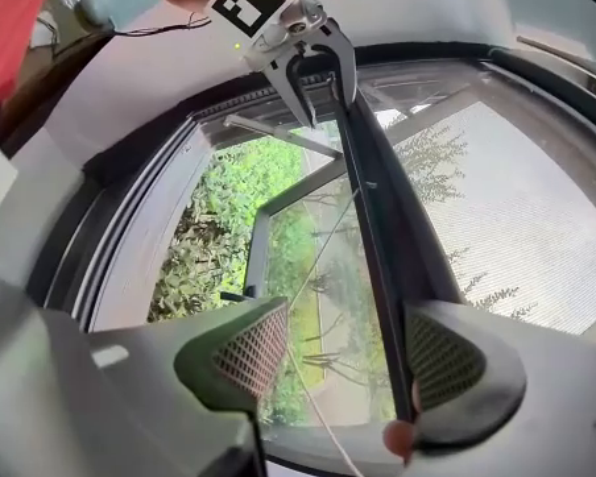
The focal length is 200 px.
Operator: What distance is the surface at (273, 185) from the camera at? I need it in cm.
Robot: That's 104.3 centimetres.
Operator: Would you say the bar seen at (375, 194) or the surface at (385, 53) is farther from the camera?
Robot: The surface at (385, 53), I'd say.
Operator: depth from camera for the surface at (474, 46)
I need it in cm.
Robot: Around 21.5 centimetres.
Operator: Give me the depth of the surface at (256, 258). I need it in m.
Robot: The surface at (256, 258) sits about 0.610 metres away.
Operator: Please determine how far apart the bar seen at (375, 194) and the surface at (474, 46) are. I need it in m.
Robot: Roughly 0.535 metres.
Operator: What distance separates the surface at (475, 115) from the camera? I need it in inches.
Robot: Estimated at 11.6 inches.
